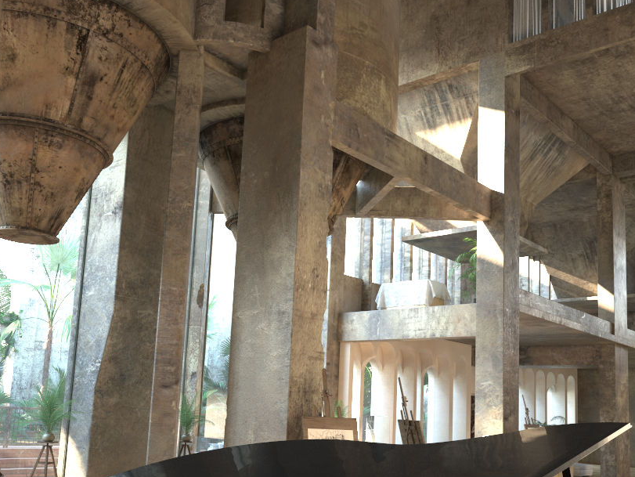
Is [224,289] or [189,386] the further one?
[224,289]

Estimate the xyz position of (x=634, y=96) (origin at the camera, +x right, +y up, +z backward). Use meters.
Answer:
(7.55, 3.34, -17.02)

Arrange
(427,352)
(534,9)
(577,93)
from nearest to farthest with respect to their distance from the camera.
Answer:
(534,9) < (577,93) < (427,352)

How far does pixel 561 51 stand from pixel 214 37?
26.6ft

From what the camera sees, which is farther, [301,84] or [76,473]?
[76,473]

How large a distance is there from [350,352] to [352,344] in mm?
234

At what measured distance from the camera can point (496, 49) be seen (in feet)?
50.4

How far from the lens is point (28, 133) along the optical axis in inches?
331

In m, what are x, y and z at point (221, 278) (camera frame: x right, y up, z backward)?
(-8.05, -3.35, -57.25)

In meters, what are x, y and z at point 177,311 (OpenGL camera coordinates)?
(-1.79, -0.93, -8.72)

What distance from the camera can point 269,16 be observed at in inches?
378

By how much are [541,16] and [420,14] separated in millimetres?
2966

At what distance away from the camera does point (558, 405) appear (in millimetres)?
26791

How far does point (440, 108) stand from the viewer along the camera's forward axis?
16.9 metres

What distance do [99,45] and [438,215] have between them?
8.11 meters

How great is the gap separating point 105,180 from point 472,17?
9241mm

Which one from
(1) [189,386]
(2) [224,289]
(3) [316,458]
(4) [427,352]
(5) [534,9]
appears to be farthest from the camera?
(2) [224,289]

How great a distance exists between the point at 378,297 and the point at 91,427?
28.8ft

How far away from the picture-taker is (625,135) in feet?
63.1

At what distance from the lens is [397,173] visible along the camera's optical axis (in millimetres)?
12021

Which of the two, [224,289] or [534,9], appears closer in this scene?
[534,9]

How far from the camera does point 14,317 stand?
43678 mm

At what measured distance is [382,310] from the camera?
16276 mm
